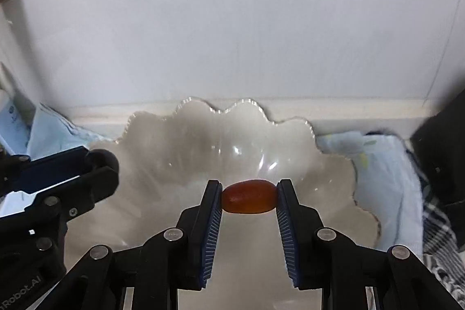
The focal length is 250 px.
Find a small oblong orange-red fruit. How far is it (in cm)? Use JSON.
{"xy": [248, 197], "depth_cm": 11.3}
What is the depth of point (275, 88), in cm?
27.6
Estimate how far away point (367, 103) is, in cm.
28.3
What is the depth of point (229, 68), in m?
0.257
